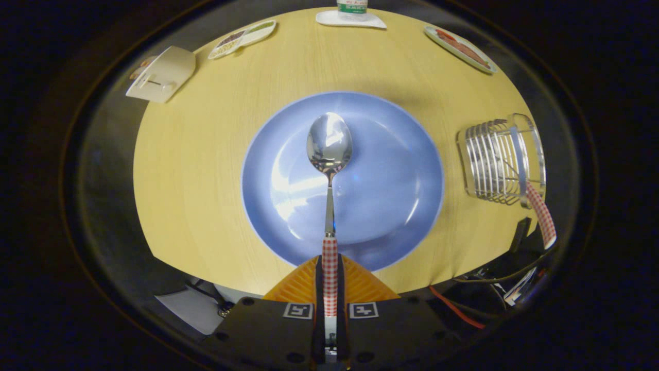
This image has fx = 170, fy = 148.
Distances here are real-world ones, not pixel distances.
direct distance the point at (232,211)–the point at (226,249): 7 centimeters
the wooden table seen at (206,154) depth (from camera): 18 centimeters
camera-to-point at (201,204) distance: 18 centimeters
closer one (the point at (280,295), the point at (232,211)): the point at (280,295)
estimated depth of the point at (226,249): 19 centimeters
